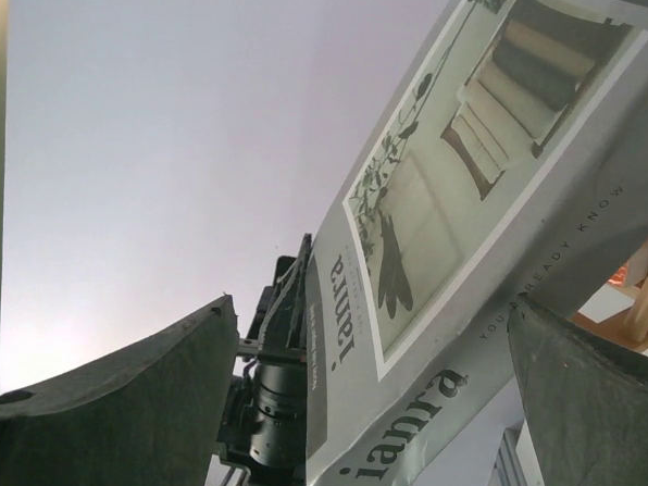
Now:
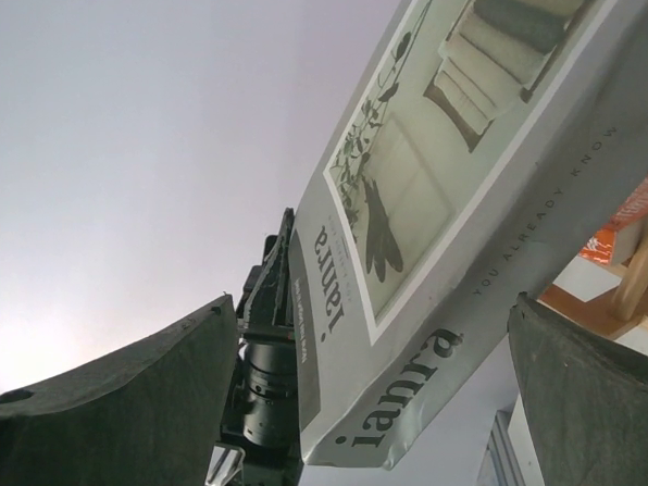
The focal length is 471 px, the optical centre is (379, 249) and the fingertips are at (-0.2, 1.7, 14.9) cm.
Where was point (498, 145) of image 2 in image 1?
[508, 196]
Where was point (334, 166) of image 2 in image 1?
[353, 197]
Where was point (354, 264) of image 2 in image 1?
[367, 297]
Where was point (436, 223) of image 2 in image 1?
[446, 266]
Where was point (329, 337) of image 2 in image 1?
[340, 367]
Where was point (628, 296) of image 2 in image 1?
[641, 317]
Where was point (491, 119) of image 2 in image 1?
[503, 169]
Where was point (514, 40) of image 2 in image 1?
[529, 94]
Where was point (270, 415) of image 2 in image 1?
[277, 436]
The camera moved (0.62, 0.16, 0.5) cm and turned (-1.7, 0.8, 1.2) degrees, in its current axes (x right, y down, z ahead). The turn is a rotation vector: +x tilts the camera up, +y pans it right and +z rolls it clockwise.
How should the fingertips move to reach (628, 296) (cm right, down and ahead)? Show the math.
Match in image 1: (641, 317)
Lens distortion: small
With the camera's turn undone = (641, 317) rotated by (1.7, -0.8, -1.2) degrees = (633, 297)
Parallax in x = 633 - 628 = 5 px, too small to triangulate
Depth ~ 30.3 cm
Right of the camera ~ 16.2 cm
Down from the camera ~ 3.1 cm
From the fingertips = (right, down, depth) - fingertips = (16.2, 3.1, 30.3) - (-0.2, 1.7, 14.9) = (16.4, 1.4, 15.4) cm
Between the fingers? no
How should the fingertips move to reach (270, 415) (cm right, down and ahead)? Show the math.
Match in image 1: (277, 436)
Lens distortion: small
With the camera's turn undone = (277, 436) rotated by (1.7, -0.8, -1.2) degrees = (275, 423)
Parallax in y = 423 - 415 = 8 px, too small to triangulate
Depth ~ 36.5 cm
Right of the camera = (x - centre x) * depth / focal length = (270 - 379) * 36.5 / 471 = -8.4 cm
Down from the camera = (y - centre y) * depth / focal length = (415 - 249) * 36.5 / 471 = 12.9 cm
From the fingertips = (right, down, depth) - fingertips = (-8.4, 12.9, 36.5) - (-0.2, 1.7, 14.9) = (-8.2, 11.2, 21.6) cm
Between the fingers? no
